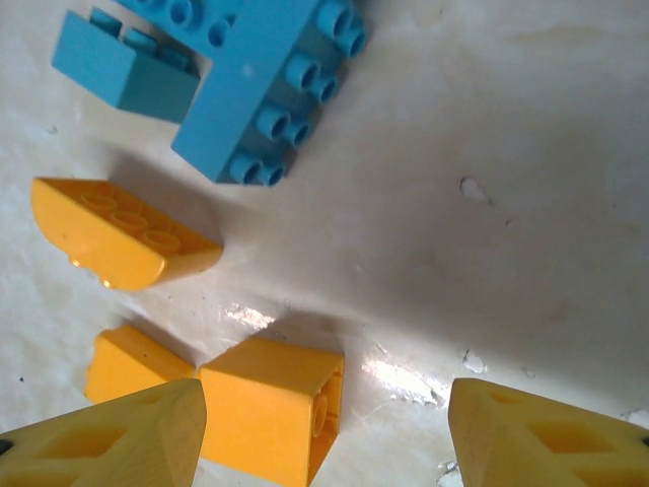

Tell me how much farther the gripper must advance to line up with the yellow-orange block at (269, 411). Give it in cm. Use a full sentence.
Looking down the gripper's axis, the fingertips are behind the yellow-orange block at (269, 411) by 1.7 cm.
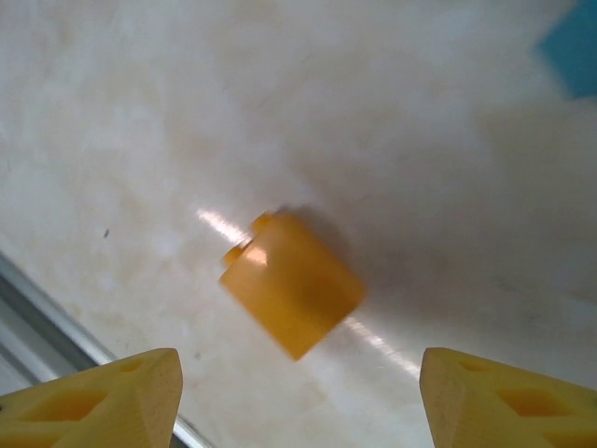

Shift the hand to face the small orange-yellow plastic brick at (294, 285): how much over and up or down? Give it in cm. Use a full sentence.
Relative to where the gripper currently aims, the small orange-yellow plastic brick at (294, 285) lies 0.2 cm to the left and 0.5 cm up.
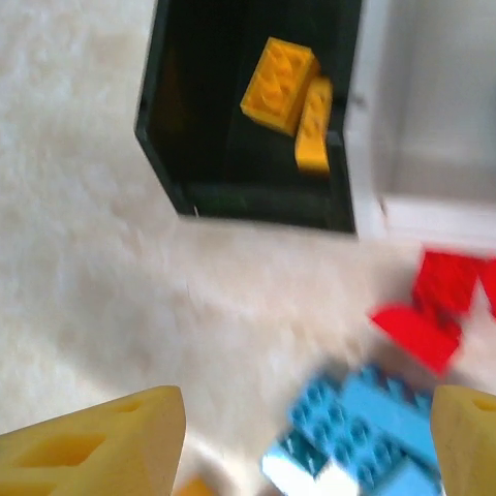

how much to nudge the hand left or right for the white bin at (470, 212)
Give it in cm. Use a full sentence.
For the fingers to line up with the white bin at (470, 212), the hand should shift 7.8 cm to the right.
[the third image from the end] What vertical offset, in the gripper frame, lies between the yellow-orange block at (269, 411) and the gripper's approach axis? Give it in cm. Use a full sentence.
To line the gripper up with the yellow-orange block at (269, 411) in its own frame, it must move 2.3 cm down.
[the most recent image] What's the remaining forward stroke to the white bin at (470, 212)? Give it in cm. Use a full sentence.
Looking down the gripper's axis, the fingertips are behind the white bin at (470, 212) by 11.2 cm.
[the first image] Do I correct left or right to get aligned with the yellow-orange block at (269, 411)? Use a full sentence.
Relative to my fingers, the yellow-orange block at (269, 411) is on my left.
